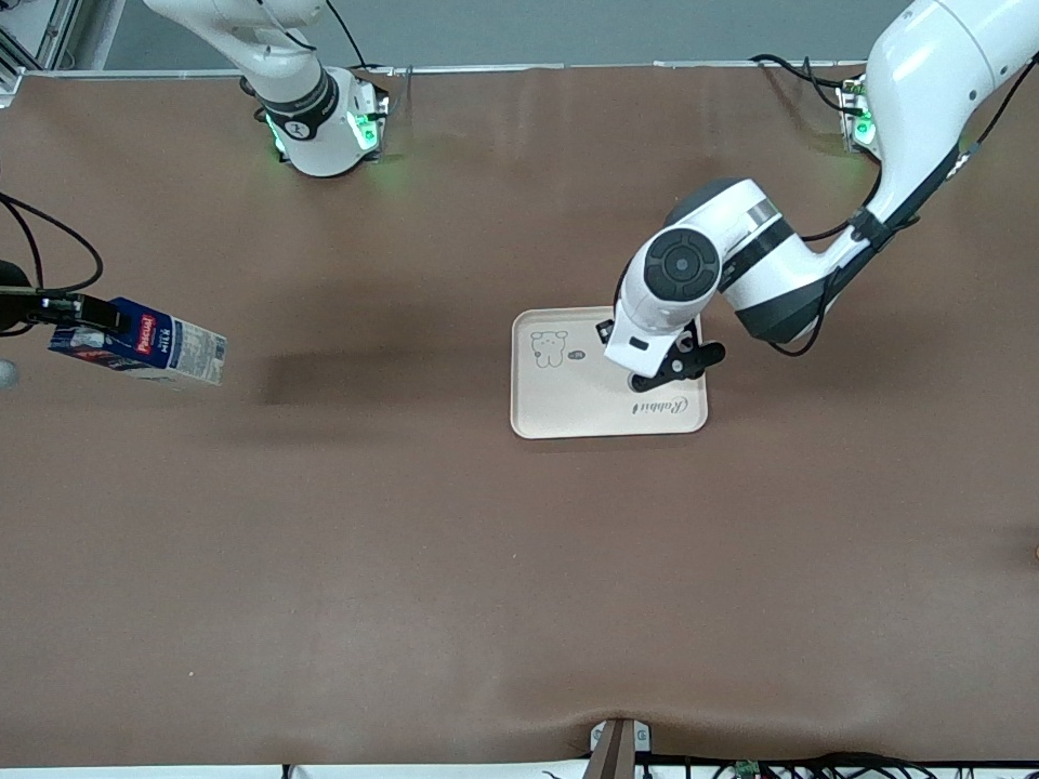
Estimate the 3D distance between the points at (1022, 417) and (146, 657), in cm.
133.8
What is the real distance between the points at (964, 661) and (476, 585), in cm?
69.0
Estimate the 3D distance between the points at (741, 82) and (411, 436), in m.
0.885
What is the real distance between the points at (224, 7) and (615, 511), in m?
0.870
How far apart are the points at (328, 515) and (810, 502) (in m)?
0.720
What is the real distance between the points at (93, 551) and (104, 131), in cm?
79.6
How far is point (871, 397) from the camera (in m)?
1.115
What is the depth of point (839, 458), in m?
1.084
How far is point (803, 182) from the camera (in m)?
1.261
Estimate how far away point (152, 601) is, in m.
1.032
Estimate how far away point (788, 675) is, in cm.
97.8
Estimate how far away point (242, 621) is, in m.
1.021
